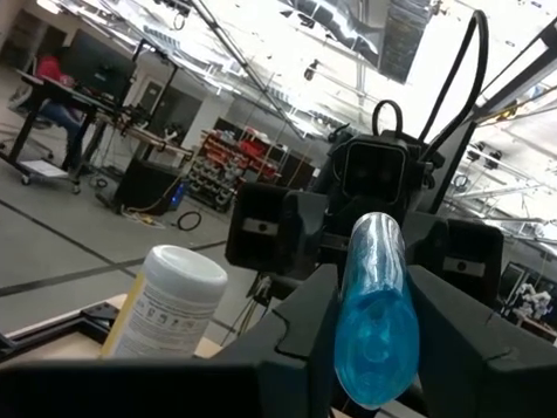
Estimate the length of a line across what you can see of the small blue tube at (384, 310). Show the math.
Actual size ≈ 1.6 cm
Opposite edges: (342, 310), (413, 310)
Size in pixels = 413 − 342 = 71 px
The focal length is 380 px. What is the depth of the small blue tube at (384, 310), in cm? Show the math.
Distance = focal length × actual size / size in pixels = 380 × 1.6 / 71 = 8.6 cm
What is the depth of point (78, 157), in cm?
355.3
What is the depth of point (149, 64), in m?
4.490
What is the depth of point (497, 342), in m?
0.063
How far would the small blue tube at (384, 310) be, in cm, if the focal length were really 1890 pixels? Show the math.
Distance = focal length × actual size / size in pixels = 1890 × 1.6 / 71 = 42.6 cm
